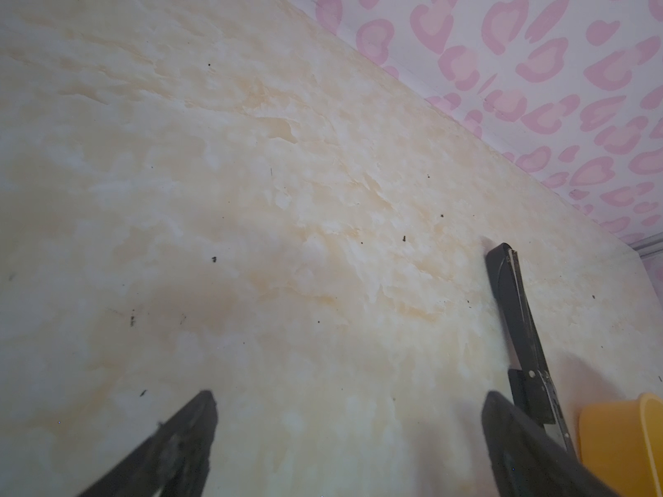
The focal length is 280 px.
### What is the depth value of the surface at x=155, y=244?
7.8in or so.

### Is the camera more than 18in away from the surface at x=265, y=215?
No

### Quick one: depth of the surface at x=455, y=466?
8.8in.

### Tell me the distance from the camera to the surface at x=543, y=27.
14.8in, roughly.

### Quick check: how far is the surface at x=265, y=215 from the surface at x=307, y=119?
Looks like 5.2in.

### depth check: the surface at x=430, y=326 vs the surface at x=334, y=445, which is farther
That would be the surface at x=430, y=326.

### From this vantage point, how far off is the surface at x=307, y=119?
That's 12.2in.

